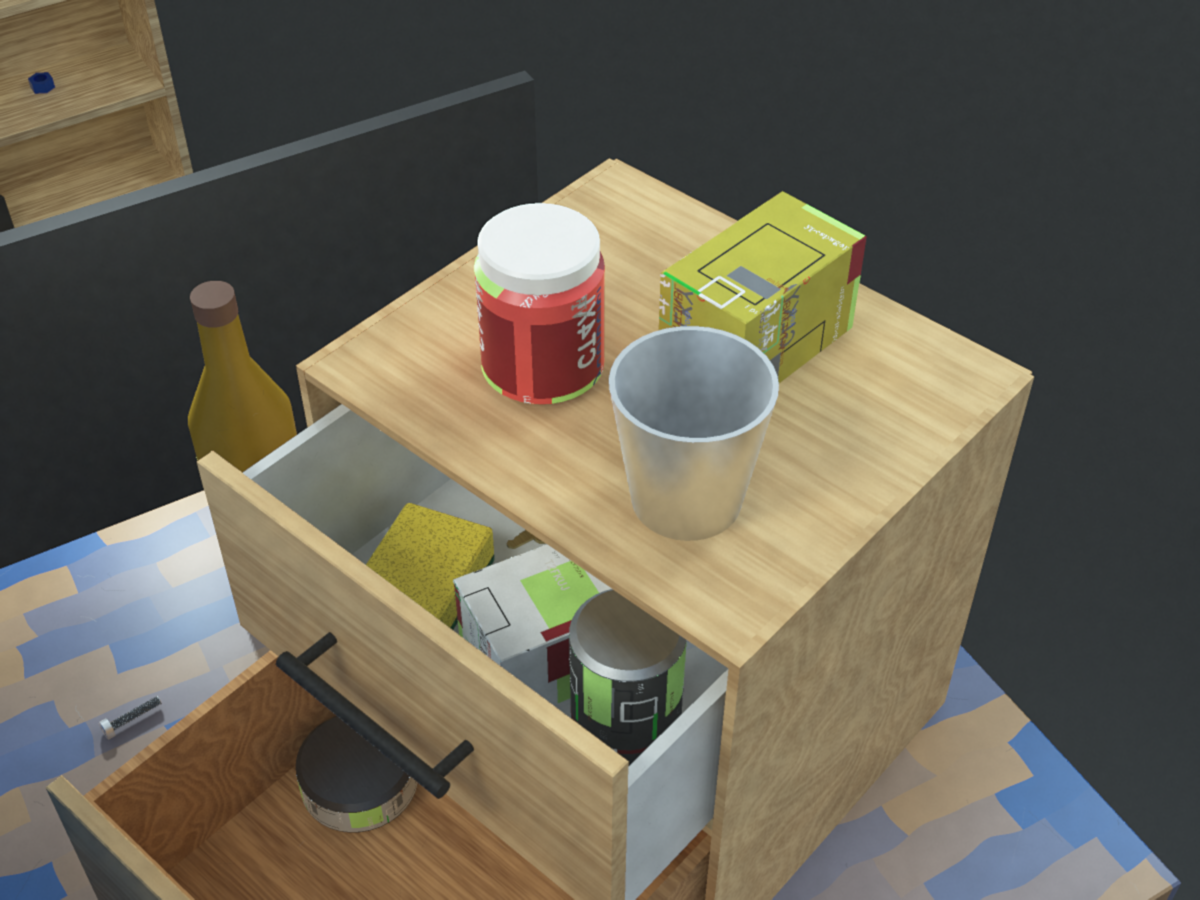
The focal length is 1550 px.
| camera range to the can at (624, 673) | 84.5 cm |
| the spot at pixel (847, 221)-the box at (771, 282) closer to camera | the box at (771, 282) |
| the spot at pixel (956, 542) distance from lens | 99.5 cm |
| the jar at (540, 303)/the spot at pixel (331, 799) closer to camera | the jar at (540, 303) |
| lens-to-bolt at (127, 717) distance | 116.9 cm |
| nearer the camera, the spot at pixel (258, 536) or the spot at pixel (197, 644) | the spot at pixel (258, 536) |
